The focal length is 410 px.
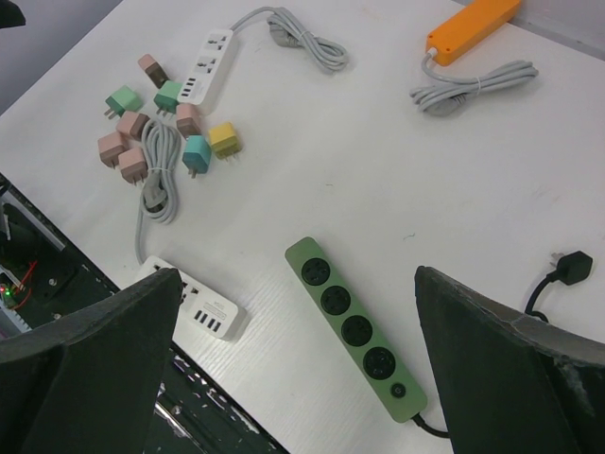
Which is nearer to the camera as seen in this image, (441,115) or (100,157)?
(441,115)

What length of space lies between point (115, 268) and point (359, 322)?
36.9 centimetres

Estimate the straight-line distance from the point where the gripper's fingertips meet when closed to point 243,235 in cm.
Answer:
44.9

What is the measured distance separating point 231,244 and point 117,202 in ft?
0.684

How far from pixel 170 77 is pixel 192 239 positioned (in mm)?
315

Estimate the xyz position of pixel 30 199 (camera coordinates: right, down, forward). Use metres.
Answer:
(-0.455, -0.047, 0.676)

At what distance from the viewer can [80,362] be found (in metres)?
0.082

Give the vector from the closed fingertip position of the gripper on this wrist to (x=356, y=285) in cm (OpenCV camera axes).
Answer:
(7.4, 5.9, 38.8)

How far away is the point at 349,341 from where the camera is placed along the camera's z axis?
1.595 feet

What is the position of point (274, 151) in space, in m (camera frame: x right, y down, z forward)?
(-0.043, -0.116, 0.632)

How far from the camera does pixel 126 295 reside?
0.367 ft

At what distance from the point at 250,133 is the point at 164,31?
0.302 m

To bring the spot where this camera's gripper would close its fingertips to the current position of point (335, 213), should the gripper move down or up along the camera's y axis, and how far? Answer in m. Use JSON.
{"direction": "up", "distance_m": 0.037}

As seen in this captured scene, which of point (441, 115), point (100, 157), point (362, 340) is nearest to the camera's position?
point (362, 340)

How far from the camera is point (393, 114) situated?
0.621 meters

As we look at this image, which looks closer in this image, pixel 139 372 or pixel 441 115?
pixel 139 372

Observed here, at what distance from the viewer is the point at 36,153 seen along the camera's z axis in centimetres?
70.7

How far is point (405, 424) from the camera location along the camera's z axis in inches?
18.59

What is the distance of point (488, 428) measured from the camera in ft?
0.300

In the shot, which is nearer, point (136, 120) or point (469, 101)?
point (469, 101)

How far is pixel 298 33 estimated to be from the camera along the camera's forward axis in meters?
0.669

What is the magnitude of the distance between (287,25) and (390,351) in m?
0.536

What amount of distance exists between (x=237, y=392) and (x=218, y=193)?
0.285 m

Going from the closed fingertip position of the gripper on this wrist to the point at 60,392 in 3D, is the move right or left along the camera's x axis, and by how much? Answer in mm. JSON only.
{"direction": "left", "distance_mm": 43}

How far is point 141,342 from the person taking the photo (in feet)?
0.370

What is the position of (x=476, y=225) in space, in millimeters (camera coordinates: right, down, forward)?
(230, -2, 540)

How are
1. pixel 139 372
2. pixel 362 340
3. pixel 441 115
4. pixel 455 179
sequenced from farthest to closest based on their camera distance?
pixel 441 115
pixel 455 179
pixel 362 340
pixel 139 372
